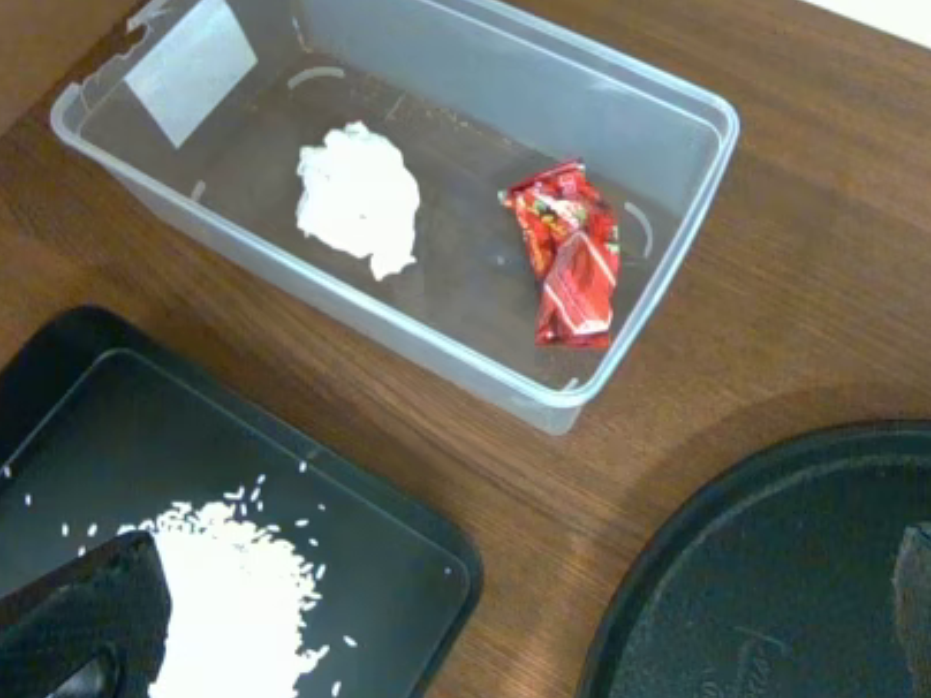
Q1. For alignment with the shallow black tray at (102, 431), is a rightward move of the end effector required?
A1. no

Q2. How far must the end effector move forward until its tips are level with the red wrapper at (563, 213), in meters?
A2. That'd be 0.336 m.

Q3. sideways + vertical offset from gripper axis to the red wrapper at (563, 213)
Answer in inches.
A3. Go 0.6 in to the right and 2.7 in down.

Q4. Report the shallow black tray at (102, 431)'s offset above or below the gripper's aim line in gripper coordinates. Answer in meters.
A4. It's 0.166 m down.

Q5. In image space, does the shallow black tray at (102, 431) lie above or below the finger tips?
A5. In the photo, the shallow black tray at (102, 431) is above the finger tips.

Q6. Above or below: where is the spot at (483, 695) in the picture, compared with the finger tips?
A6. In the picture, the spot at (483, 695) is below the finger tips.

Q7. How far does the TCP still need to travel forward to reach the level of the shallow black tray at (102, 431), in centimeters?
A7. Around 25.8 cm forward.

